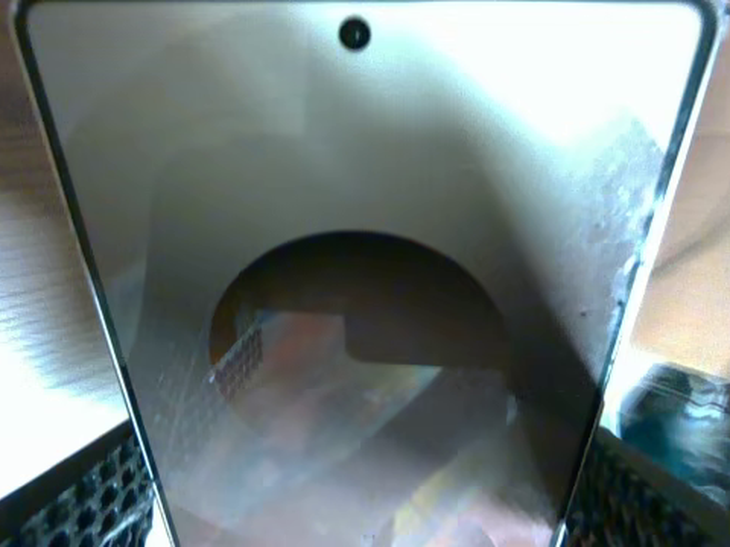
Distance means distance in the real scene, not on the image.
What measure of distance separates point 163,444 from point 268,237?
4.3 centimetres

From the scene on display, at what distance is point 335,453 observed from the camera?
3.23 inches

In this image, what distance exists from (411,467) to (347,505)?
0.014 meters

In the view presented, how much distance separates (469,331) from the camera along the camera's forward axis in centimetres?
7.1

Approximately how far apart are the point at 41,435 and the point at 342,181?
15.6 cm

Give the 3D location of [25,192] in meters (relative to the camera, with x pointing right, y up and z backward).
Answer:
(-0.098, 0.024, -0.141)

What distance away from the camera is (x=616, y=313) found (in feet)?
0.224

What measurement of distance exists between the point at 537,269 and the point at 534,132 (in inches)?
0.71

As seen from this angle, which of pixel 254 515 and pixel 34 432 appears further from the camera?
pixel 34 432

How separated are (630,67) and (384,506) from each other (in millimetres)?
76

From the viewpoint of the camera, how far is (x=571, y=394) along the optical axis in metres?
0.075

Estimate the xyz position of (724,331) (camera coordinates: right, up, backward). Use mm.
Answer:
(325, -53, -443)

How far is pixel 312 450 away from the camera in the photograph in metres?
0.082

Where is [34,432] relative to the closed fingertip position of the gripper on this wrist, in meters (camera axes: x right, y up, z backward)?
(-0.105, -0.017, -0.062)

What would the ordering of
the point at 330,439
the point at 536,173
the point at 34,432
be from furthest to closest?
the point at 34,432, the point at 330,439, the point at 536,173

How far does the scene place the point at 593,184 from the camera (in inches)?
2.38

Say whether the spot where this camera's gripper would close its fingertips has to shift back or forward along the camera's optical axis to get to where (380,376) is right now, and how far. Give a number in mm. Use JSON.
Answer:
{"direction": "back", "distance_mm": 21}

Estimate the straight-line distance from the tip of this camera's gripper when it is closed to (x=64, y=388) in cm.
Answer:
11.8

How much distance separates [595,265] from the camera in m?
0.065

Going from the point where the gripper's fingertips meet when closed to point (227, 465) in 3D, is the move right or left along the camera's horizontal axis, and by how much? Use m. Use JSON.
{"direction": "left", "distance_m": 0.022}

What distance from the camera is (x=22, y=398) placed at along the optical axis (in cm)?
15.2

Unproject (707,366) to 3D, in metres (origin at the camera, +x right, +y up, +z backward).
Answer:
(0.312, -0.085, -0.446)

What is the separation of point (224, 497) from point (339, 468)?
22mm

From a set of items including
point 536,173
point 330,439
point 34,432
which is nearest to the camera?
point 536,173

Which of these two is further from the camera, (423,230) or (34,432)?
(34,432)

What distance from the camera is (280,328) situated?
7.2 centimetres
